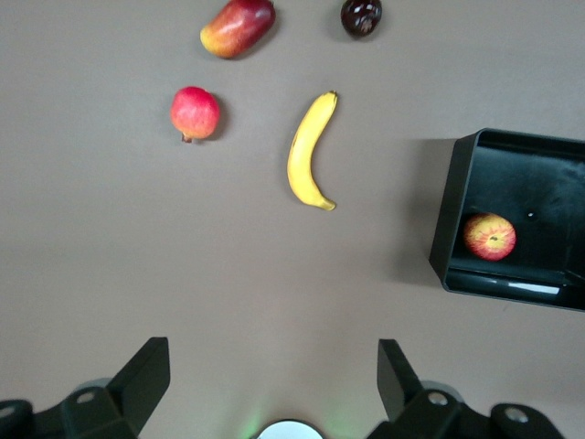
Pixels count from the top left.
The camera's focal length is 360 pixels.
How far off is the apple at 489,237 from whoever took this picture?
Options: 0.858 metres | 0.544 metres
0.544 metres
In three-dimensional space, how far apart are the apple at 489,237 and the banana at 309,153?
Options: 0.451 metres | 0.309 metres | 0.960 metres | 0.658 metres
0.309 metres
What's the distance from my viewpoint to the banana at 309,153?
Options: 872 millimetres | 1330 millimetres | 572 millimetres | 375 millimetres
572 millimetres
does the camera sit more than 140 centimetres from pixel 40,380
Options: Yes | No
No
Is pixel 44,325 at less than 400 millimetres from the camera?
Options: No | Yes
No
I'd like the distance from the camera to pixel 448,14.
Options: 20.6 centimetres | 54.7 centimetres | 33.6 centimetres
54.7 centimetres
